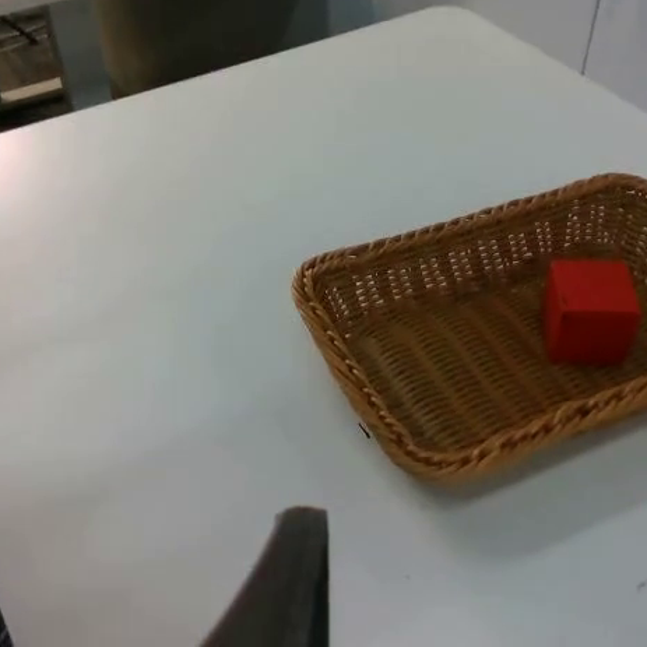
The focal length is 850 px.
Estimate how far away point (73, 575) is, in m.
0.479
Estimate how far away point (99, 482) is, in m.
0.522
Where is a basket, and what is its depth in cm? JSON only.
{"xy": [344, 369], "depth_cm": 50.4}
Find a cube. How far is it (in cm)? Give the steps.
Location: (589, 310)
Endpoints: (591, 259), (591, 365)
Size in the image = 365 − 259 = 106 px
Actual size ≈ 7.0 cm
Distance = focal length × actual size / size in the image = 850 × 7.0 / 106 = 56.1 cm
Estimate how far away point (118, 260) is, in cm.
67.0
